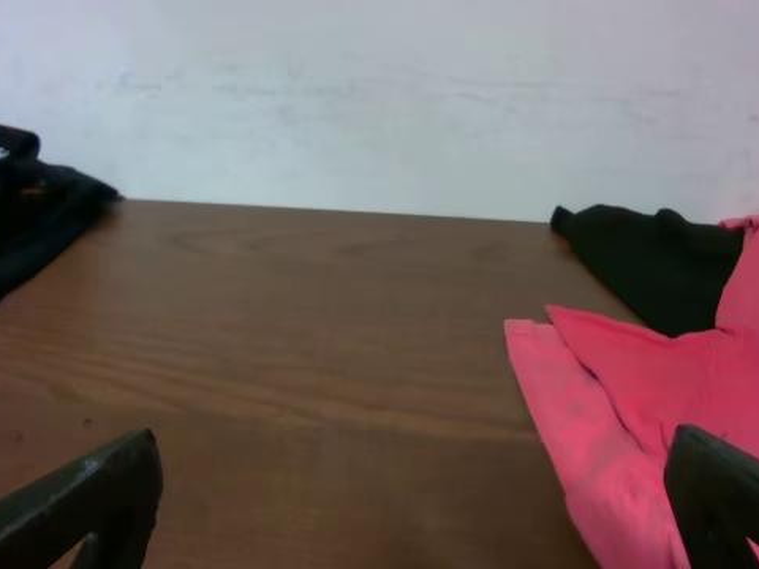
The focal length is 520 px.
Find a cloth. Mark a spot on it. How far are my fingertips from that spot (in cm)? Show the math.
Where the fingertips would meet: at (408, 470), depth ≈ 9.5 cm
Cloth: at (661, 260), depth ≈ 49.7 cm
Forward = object depth − fingertip depth = 49.7 − 9.5 = 40.2 cm
Right of the fingertips ≈ 24.5 cm
Down from the fingertips ≈ -5.6 cm
Total distance = √(forward² + right² + down²) = √(40.2² + 24.5² + (-5.6)²) = 47.4 cm
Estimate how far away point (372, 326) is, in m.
0.42
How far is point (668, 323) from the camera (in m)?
0.42
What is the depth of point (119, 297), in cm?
45.9
